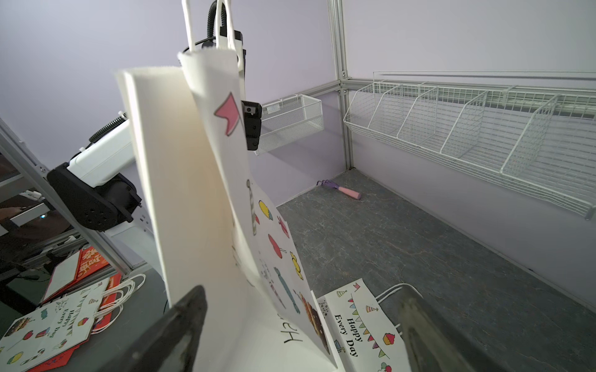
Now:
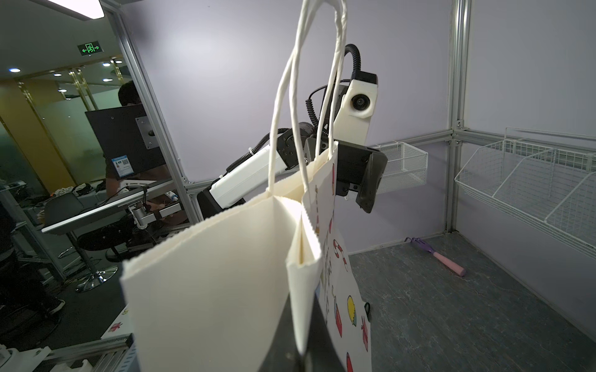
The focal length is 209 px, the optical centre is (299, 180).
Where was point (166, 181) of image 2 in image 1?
[12, 177]
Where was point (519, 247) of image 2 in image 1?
[391, 166]
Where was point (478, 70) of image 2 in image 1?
[350, 22]
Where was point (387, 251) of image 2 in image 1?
[303, 197]
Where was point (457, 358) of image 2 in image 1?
[358, 256]
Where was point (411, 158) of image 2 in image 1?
[308, 106]
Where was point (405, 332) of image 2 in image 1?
[322, 252]
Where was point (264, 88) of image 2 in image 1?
[136, 39]
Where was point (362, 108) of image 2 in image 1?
moved
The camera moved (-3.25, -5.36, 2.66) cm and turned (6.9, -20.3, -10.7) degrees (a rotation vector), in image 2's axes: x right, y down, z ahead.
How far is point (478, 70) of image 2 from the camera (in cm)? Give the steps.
In image 1: (350, 22)
Lens distortion: small, but non-square pixels can throw off triangulation
Depth ≈ 65.3 cm
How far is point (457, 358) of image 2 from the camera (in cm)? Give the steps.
In image 1: (358, 256)
Lens distortion: small, but non-square pixels can throw off triangulation
Depth ≈ 48.7 cm
